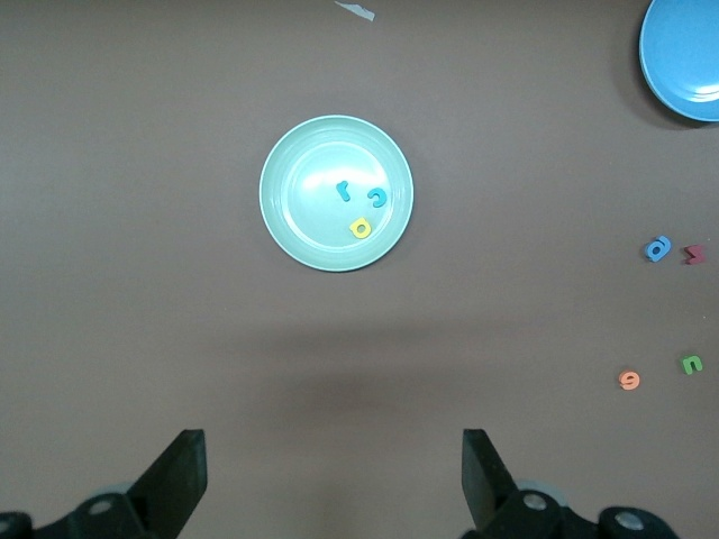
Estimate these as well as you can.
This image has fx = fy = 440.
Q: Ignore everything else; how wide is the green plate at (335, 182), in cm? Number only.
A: 19.6
